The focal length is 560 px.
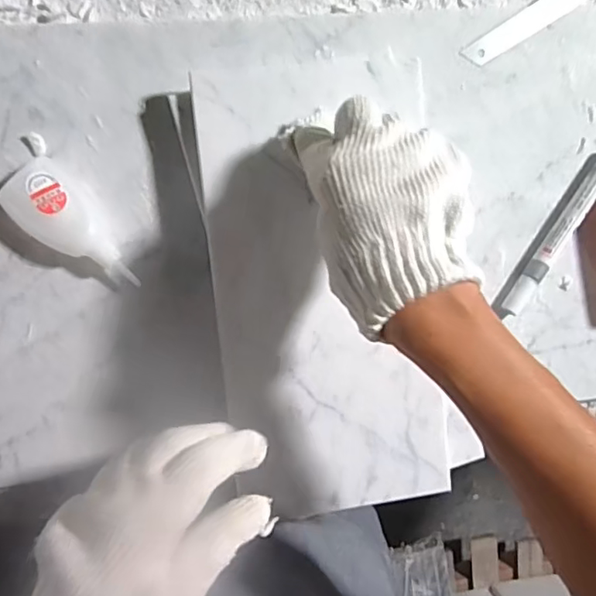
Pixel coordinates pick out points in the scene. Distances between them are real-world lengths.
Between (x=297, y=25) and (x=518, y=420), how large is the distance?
297 millimetres

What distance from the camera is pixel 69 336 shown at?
1.277ft

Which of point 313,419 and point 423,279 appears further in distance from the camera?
point 313,419

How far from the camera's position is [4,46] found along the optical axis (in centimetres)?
36.2

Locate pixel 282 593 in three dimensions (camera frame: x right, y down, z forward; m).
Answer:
(-0.010, 0.189, 0.364)

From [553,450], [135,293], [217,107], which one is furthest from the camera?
[135,293]

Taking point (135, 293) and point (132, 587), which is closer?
point (132, 587)

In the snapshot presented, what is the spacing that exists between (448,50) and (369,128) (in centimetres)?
15.2

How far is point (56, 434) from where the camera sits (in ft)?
1.299

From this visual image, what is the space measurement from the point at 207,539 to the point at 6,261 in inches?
8.98

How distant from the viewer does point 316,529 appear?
17.42 inches

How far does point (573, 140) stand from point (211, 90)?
0.275 metres

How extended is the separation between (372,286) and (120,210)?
0.196 m

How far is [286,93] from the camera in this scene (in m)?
0.360

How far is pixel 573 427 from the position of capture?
9.97 inches

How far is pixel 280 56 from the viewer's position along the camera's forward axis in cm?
38.2

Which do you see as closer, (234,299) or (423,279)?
(423,279)

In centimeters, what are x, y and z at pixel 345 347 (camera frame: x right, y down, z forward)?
(3.2, 3.3, 38.0)

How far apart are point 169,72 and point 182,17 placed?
0.042m

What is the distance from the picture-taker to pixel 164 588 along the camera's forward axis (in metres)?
0.269

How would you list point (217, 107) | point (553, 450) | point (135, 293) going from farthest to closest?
point (135, 293) → point (217, 107) → point (553, 450)

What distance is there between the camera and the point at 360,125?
11.77 inches

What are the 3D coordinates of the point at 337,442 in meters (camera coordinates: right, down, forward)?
(0.028, 0.100, 0.390)
